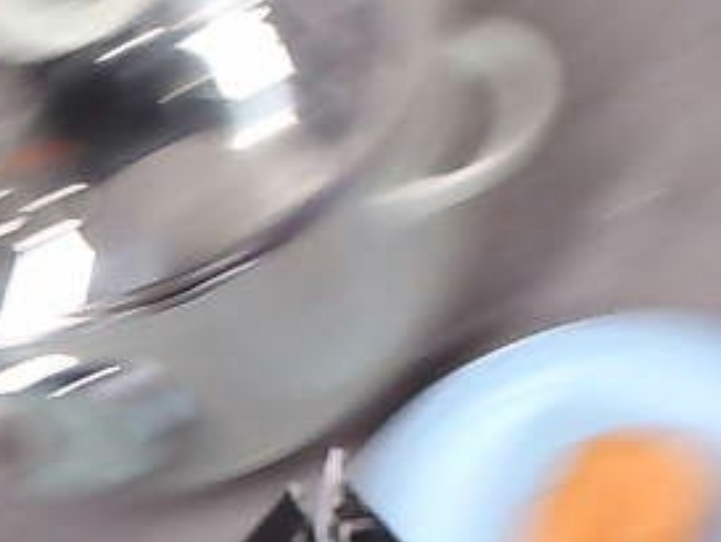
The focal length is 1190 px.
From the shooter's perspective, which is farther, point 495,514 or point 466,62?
point 495,514

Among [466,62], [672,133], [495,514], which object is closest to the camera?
[466,62]

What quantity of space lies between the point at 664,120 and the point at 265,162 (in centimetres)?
17.7

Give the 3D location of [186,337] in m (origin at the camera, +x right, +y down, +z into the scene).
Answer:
(-0.055, 0.021, 0.370)

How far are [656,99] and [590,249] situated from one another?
0.085m

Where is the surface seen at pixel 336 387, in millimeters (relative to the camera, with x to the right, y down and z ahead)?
(-9, 42, 429)

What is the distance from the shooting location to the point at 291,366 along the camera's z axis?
40.5 cm

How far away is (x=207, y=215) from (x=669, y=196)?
20.0cm

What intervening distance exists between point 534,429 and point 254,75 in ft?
0.661

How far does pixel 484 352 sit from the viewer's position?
48.2 centimetres

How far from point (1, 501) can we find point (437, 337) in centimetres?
19.1

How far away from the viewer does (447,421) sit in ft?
1.468

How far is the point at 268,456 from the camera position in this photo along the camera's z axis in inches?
17.18

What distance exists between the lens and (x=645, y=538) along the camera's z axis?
371 millimetres

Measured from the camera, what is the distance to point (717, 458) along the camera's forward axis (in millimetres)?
436

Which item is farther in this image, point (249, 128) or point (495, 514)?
point (249, 128)

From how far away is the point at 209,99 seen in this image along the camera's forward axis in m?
0.541

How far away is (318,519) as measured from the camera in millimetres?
120

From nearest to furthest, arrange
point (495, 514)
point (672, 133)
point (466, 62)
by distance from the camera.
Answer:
point (466, 62)
point (495, 514)
point (672, 133)

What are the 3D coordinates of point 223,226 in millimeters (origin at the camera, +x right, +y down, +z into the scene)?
(-60, -20, 521)

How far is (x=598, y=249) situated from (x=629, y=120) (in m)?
0.071

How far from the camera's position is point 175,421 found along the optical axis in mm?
395
